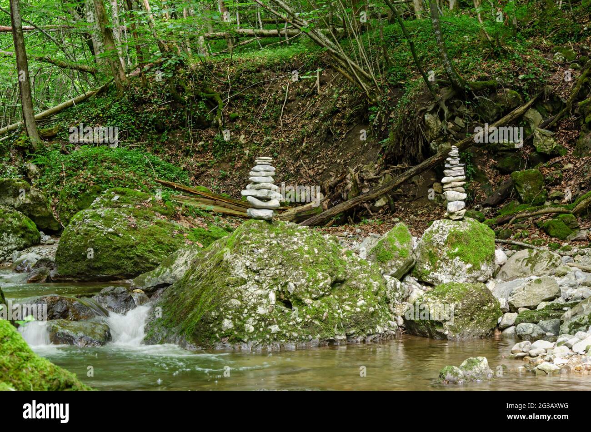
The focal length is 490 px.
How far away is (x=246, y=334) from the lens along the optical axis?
6.52 meters

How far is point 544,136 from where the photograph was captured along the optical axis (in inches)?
512

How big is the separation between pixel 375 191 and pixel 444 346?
7.57m

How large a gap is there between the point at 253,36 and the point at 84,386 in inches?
917

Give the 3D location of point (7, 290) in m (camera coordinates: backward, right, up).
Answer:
(-8.76, -5.12, -1.33)

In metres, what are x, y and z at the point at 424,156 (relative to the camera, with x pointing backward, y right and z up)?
(-14.22, 3.72, 1.71)

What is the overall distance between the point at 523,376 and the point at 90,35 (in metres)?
20.4

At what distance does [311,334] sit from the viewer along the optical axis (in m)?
6.68

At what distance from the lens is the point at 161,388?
4.82 metres

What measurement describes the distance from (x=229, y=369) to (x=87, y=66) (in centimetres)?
1858

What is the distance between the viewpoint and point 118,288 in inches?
323

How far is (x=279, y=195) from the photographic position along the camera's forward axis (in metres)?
7.86

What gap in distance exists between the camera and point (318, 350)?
21.0ft

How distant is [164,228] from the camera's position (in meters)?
11.1

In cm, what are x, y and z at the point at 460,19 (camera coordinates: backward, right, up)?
(-1812, 608, 725)

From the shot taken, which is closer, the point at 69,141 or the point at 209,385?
the point at 209,385

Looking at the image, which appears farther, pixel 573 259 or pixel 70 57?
pixel 70 57

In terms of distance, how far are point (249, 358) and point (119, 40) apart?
50.6ft

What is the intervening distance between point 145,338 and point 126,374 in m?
1.74

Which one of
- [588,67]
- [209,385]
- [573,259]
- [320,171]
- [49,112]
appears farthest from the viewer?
[49,112]

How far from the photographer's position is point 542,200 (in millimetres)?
11516

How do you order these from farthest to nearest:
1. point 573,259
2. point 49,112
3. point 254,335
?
point 49,112 → point 573,259 → point 254,335

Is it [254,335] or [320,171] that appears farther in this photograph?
[320,171]
